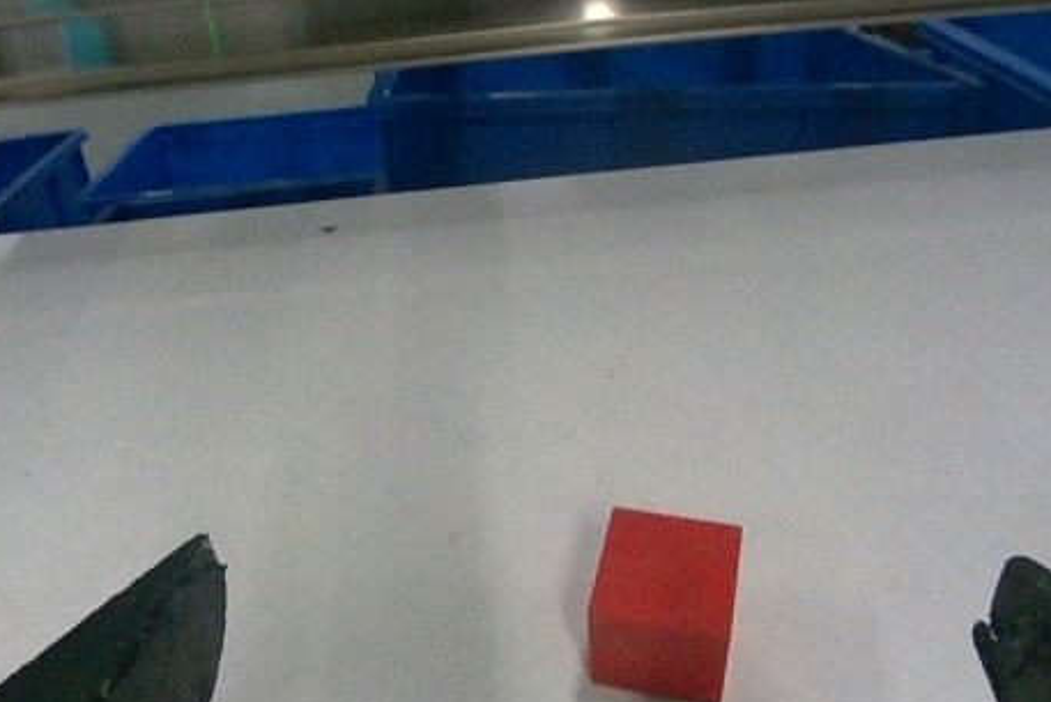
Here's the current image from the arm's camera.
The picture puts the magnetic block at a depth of 22.9 centimeters.
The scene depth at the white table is 33.3 centimeters.
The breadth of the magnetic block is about 3.5 centimeters.
